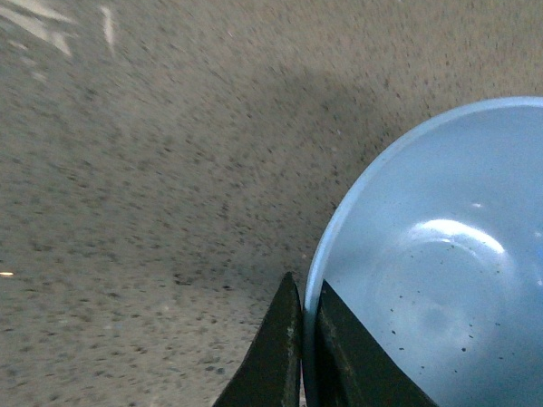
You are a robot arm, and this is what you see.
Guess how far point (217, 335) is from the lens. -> 16.2 cm.
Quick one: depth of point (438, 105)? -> 23.8 cm.
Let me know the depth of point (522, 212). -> 13.5 cm.
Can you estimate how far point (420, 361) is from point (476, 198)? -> 6.5 cm.
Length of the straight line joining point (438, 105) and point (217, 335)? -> 19.7 cm.
